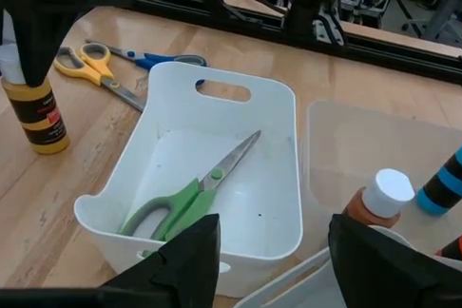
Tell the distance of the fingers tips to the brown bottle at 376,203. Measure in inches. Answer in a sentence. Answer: Distance is 4.8 inches.
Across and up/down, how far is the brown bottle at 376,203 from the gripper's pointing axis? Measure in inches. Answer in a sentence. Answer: You'd move 3.0 inches to the right and 1.4 inches down.
